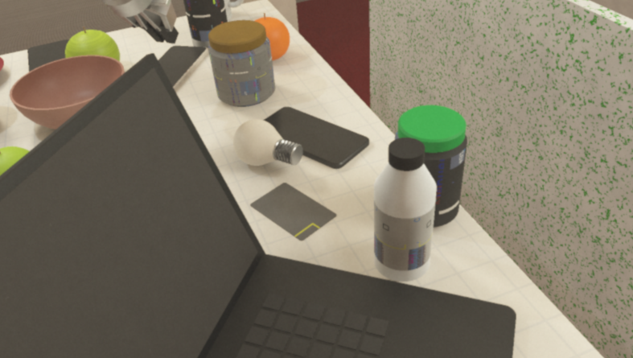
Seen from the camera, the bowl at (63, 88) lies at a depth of 0.833 m.
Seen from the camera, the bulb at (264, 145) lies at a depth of 0.650 m.
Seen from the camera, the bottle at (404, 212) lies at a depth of 0.476 m.
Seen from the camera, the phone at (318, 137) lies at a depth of 0.712 m.
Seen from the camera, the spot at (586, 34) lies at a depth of 0.681 m.
